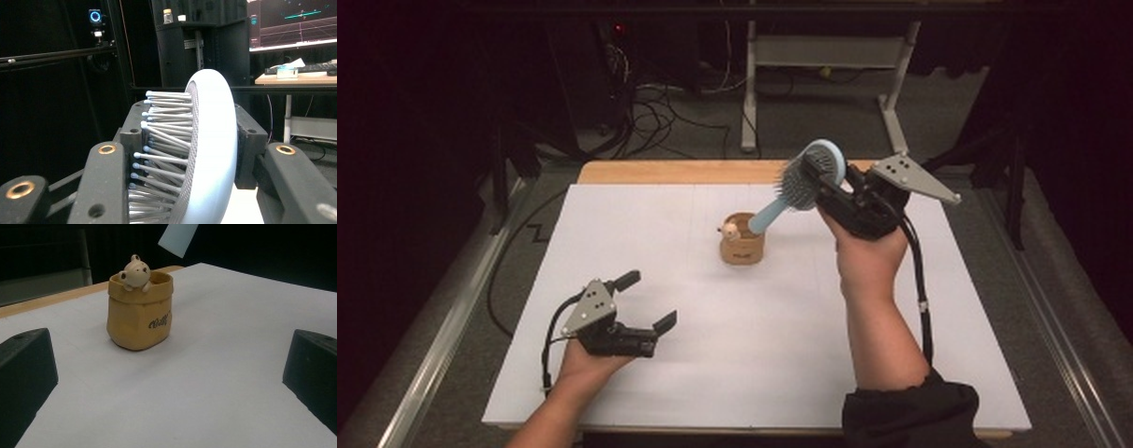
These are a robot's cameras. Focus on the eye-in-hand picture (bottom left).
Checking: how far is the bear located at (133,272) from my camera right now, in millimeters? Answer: That's 224 millimeters.
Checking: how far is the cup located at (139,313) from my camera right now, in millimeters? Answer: That's 253 millimeters.
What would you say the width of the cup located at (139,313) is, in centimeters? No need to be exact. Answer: It's about 7 centimeters across.
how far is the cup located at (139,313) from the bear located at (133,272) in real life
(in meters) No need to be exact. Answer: Estimated: 0.05 meters.
